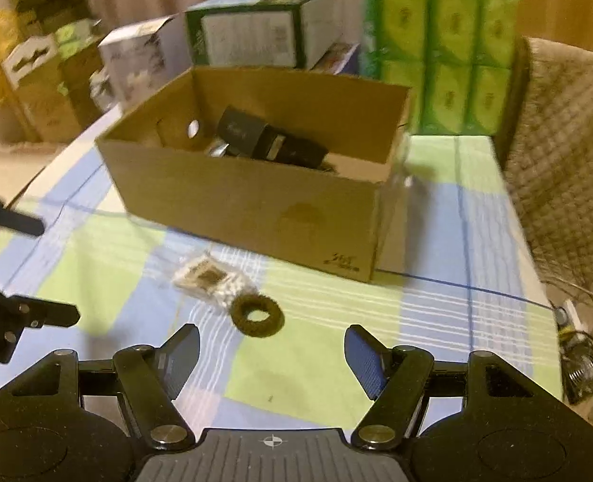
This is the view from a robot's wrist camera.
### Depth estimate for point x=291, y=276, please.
14.7 inches

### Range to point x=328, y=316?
13.3 inches

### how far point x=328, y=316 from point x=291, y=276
2.4 inches

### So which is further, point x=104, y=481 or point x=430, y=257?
point x=430, y=257

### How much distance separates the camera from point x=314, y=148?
17.8 inches

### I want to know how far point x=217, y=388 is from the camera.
11.4 inches

